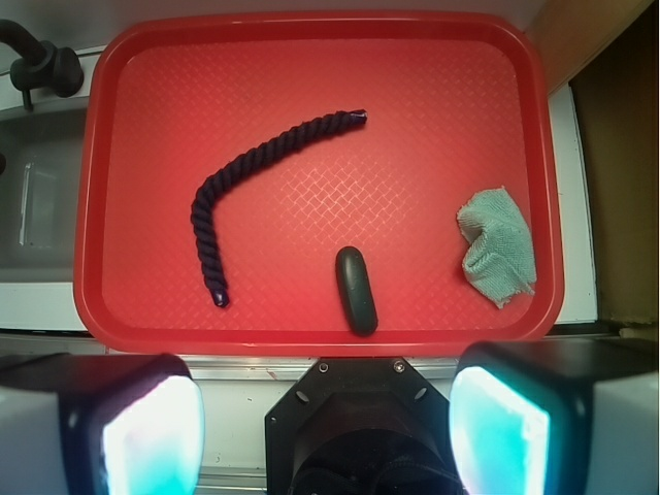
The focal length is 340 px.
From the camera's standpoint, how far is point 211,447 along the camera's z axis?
11.18 inches

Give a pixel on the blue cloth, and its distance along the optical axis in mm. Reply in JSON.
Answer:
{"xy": [497, 249], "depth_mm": 256}

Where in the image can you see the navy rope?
(242,166)

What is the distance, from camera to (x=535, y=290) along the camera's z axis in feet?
0.887

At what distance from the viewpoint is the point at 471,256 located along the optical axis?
26.0 cm

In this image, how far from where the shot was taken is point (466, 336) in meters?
0.267

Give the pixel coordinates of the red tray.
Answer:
[308,32]

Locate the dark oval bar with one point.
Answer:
(355,290)

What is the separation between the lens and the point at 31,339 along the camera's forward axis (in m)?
0.303
